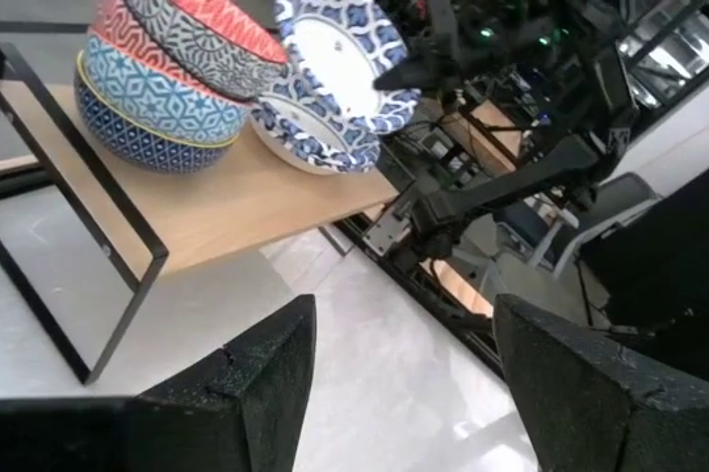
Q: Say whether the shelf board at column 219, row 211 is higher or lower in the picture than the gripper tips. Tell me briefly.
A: The shelf board at column 219, row 211 is higher in the picture.
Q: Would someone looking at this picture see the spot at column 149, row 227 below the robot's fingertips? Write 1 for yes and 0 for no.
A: 0.
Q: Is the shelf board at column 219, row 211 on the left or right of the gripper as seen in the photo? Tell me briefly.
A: Left, that's it.
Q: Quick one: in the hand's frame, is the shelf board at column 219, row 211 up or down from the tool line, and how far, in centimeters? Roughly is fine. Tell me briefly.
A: Shift 5 cm down.
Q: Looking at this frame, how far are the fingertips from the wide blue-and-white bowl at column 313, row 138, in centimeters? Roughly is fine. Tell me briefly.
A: approx 36 cm
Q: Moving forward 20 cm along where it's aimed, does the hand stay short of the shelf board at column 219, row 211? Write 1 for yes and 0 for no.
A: 1
